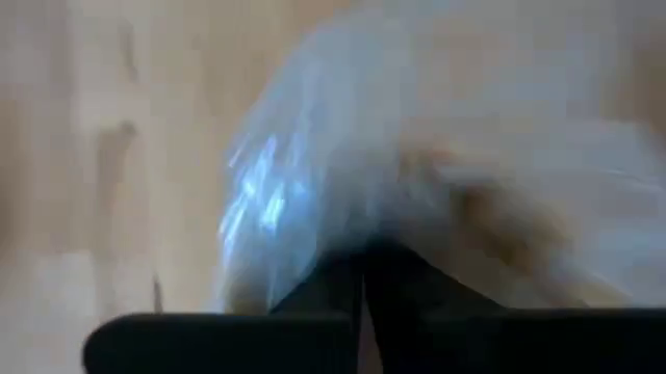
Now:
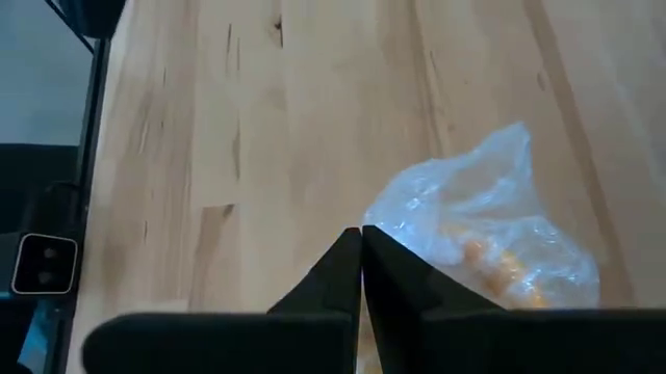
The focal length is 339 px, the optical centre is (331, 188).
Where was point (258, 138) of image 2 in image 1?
[155, 32]
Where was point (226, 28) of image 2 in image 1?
out of view
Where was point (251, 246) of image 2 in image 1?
[158, 179]
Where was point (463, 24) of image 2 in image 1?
out of view
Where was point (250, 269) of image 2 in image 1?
[160, 209]
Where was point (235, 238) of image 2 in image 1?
[139, 170]
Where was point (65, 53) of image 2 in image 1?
out of view
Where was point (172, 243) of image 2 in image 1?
[64, 184]
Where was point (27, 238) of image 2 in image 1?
out of view
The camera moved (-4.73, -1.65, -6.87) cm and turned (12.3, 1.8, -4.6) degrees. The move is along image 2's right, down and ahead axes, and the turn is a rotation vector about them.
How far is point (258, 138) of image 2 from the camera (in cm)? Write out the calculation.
Same point in image 1: (155, 32)
Lens distortion: small
Corrected for the turn = (155, 32) rotated by (-12.3, -1.8, 4.6) degrees = (165, 99)
Disparity in x = 165 - 258 = -93 px
Pixels from centre = 165 - 331 = -166 px
Depth = (focal length * move right - pixels from centre * move ahead) / disparity = (339 * (-4.73) - (-166) * (-6.87)) / (-93) = (-1603.47 - 1140.42) / (-93) = -2743.89 / (-93) = 29.5 cm
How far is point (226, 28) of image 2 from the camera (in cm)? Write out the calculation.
Same point in image 1: out of view, so can't triangulate
Depth by eye: about 33.1 cm
